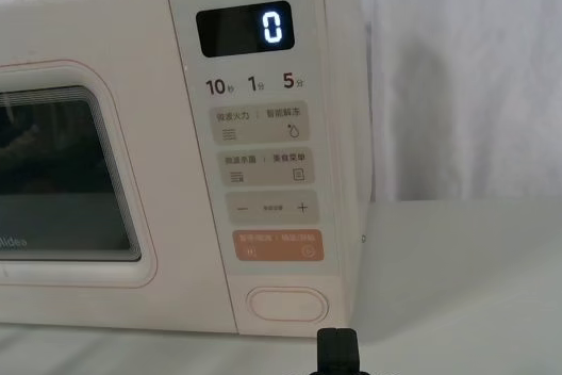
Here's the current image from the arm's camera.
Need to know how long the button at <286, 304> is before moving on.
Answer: about 0.055 meters
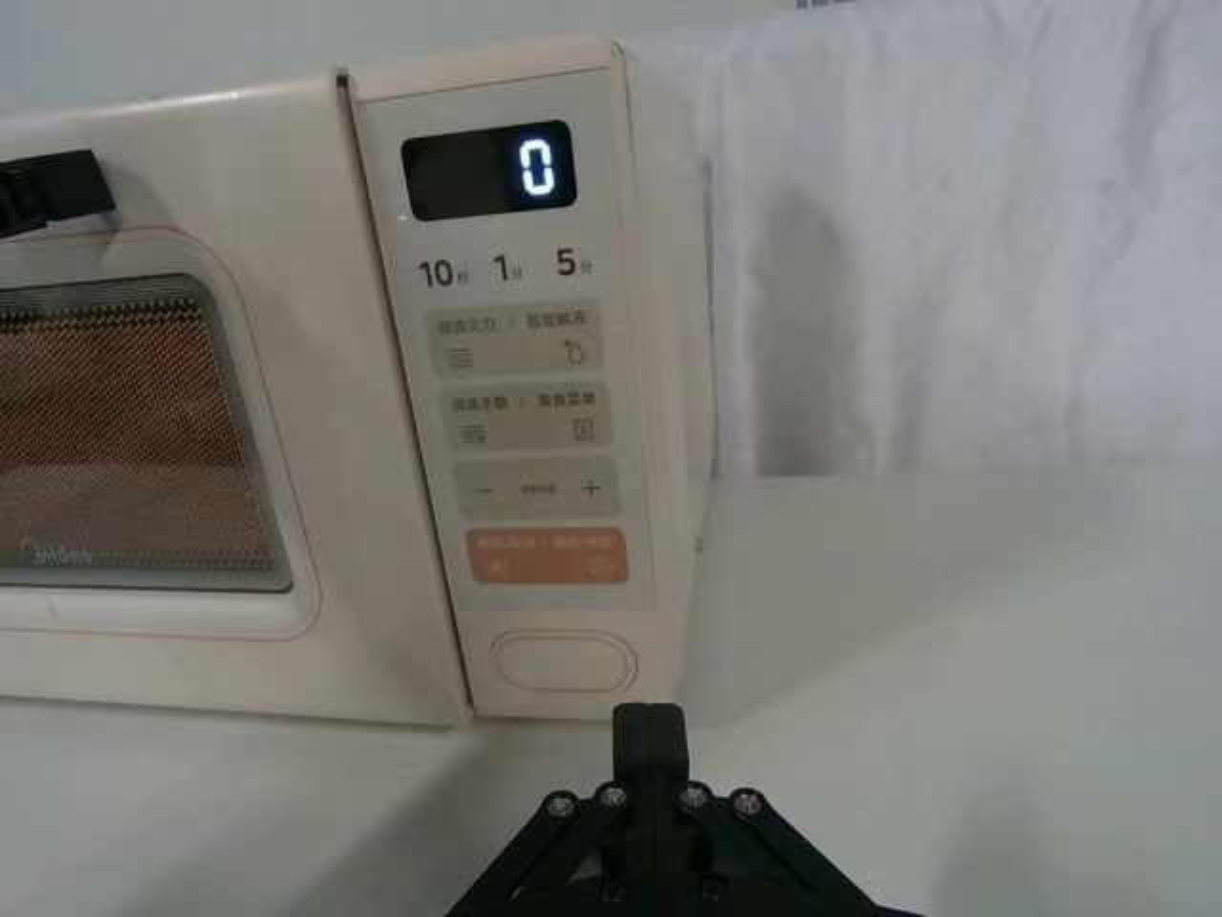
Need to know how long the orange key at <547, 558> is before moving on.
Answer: about 0.058 meters
